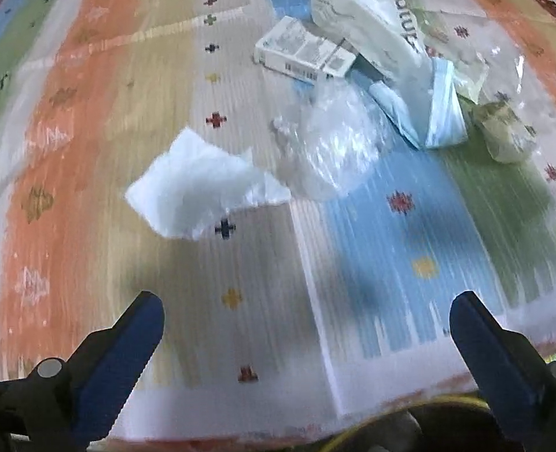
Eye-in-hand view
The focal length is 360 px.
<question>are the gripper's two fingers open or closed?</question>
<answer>wide open</answer>
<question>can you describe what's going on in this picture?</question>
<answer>a gripper with two dark fingers is hovering over a colorful striped cloth with small floral patterns. several crumpled white and pale items, plus a small white box, are scattered toward the far side of the cloth.</answer>
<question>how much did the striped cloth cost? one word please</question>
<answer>unknown</answer>
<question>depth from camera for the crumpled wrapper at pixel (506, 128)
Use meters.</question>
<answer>Roughly 0.282 m.</answer>
